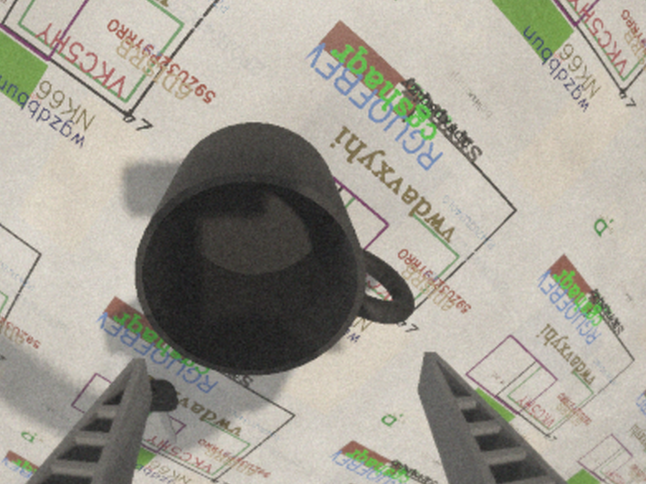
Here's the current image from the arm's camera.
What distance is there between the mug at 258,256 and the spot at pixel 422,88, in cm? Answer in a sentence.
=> The estimated distance from the spot at pixel 422,88 to the mug at 258,256 is 12.0 cm.
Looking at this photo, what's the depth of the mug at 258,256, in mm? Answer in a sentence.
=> The distance between the lens and the mug at 258,256 is 257 mm.
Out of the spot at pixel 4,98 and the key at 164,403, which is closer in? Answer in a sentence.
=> In this photo, of the spot at pixel 4,98 and the key at 164,403, the one closer to the camera is the spot at pixel 4,98.
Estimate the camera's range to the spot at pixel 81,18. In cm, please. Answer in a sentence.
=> Seen from the camera, the spot at pixel 81,18 lies at a depth of 19.8 cm.
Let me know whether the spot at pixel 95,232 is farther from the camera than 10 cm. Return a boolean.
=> True
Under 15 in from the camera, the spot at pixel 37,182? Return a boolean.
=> True
